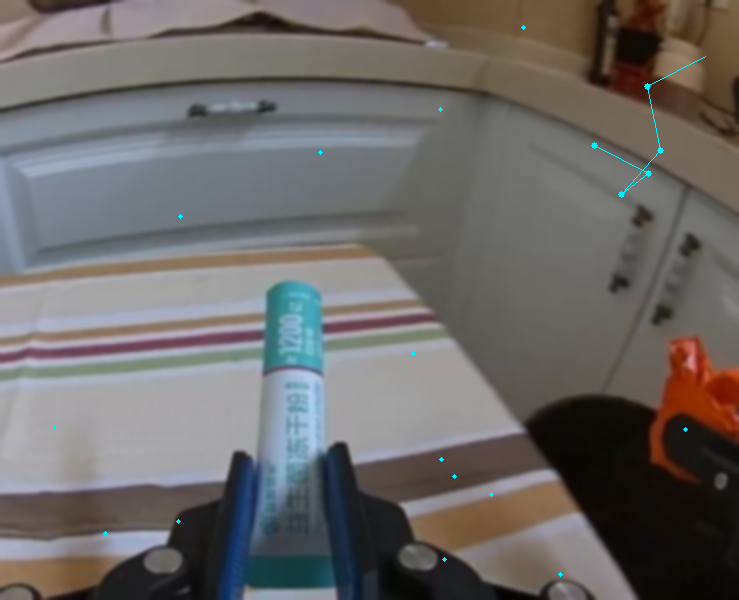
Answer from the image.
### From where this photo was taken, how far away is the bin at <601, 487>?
around 17.1 inches

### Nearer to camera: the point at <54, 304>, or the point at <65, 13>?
the point at <54, 304>

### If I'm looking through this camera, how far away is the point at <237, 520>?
around 3.3 inches

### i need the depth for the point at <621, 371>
around 23.4 inches

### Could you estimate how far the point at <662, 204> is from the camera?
around 19.8 inches

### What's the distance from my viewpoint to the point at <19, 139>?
around 19.6 inches

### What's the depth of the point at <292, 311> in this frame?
around 5.6 inches

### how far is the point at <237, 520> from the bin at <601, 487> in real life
around 18.2 inches

